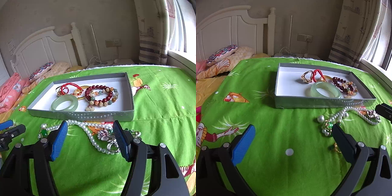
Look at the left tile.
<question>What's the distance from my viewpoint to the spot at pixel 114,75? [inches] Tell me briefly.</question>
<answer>12 inches or so.</answer>
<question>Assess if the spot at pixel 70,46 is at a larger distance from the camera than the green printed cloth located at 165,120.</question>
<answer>yes</answer>
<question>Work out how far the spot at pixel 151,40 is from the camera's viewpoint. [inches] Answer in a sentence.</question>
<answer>The camera is 21 inches from the spot at pixel 151,40.</answer>
